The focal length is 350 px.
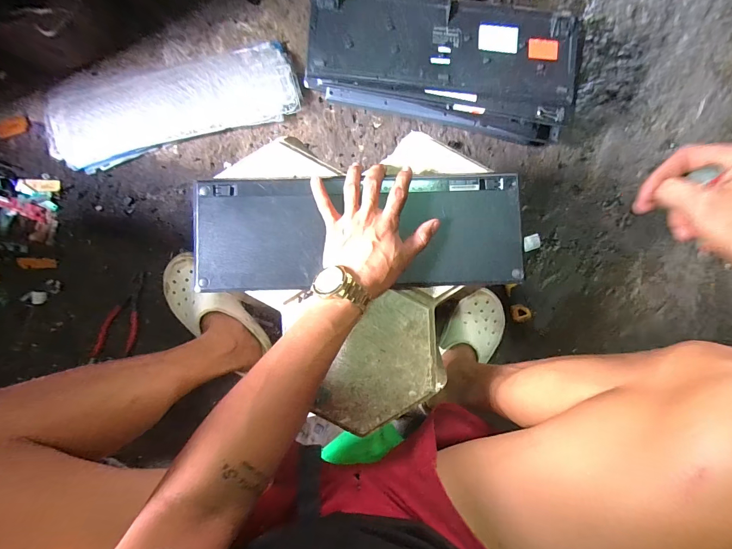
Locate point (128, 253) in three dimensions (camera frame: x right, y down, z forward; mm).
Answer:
(-479, -43, 697)

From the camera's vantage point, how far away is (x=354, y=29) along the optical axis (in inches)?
22.35

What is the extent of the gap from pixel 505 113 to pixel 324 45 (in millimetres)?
332

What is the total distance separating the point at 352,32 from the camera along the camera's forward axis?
22.38 inches

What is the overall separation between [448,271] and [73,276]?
72.1 cm

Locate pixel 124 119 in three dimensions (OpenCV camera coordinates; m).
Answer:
(-0.459, -0.295, 0.660)

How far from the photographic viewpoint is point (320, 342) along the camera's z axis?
1.166 feet

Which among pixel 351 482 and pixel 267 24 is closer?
pixel 351 482

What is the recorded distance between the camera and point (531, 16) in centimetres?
59.3

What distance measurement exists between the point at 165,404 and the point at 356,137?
1.893 feet

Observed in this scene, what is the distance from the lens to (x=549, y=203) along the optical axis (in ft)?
2.37

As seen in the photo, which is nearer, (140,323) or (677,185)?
(677,185)

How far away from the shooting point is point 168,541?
0.23 metres

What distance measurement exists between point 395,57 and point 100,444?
2.185 feet

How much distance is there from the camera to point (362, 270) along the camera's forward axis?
0.40 m

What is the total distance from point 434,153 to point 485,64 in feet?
0.84

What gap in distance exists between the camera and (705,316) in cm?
70.7

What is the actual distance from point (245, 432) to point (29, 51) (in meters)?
0.79

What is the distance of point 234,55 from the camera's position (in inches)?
26.69

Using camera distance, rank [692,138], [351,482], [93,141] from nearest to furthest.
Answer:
[351,482] < [93,141] < [692,138]

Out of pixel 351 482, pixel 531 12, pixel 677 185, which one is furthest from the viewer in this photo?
pixel 531 12

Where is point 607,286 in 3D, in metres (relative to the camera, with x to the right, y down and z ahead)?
(0.502, 0.024, 0.721)

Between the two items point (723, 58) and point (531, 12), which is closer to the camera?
point (531, 12)
